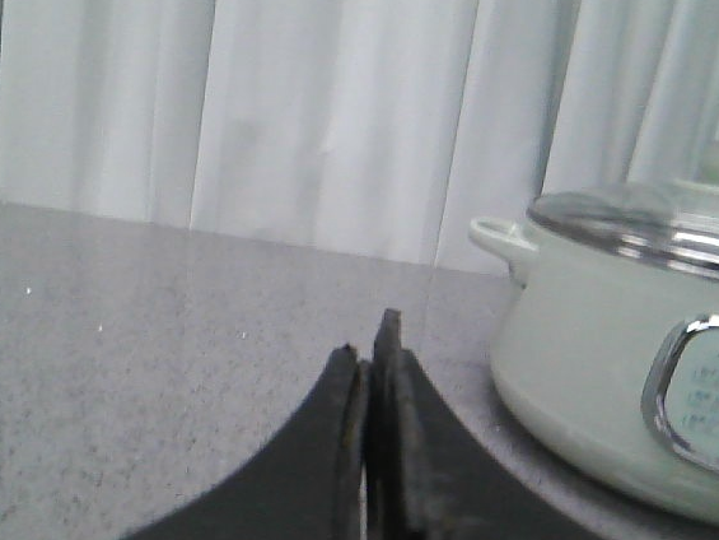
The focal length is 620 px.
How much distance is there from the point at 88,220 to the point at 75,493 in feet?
1.83

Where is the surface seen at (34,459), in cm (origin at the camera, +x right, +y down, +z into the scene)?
(-15.6, 9.1, 31.0)

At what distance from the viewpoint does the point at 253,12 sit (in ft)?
2.35

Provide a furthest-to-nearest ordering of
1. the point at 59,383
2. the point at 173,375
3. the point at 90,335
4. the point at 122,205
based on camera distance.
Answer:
the point at 122,205, the point at 90,335, the point at 173,375, the point at 59,383

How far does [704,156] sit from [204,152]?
56.2 centimetres

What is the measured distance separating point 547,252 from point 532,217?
3.6 cm

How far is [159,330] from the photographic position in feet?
1.58

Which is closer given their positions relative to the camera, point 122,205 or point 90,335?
point 90,335

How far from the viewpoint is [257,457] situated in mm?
82

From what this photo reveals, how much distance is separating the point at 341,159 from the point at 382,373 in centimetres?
66.1

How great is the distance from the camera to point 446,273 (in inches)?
30.59

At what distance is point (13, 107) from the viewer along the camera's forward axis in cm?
76.0

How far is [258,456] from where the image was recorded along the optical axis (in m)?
0.08

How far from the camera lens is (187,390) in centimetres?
39.5

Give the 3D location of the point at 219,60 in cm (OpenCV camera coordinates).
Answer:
(-16.3, -24.5, 73.1)

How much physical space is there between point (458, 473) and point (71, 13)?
80.0 cm

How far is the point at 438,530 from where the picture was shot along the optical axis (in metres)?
0.06

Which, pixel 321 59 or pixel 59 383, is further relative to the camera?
pixel 321 59

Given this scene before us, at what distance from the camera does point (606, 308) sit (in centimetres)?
32.3

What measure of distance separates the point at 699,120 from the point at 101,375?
687 millimetres

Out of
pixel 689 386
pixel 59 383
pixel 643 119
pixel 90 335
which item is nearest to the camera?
pixel 689 386

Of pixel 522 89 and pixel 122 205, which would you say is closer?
pixel 522 89

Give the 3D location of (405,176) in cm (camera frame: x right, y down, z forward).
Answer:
(5.7, -11.6, 76.7)
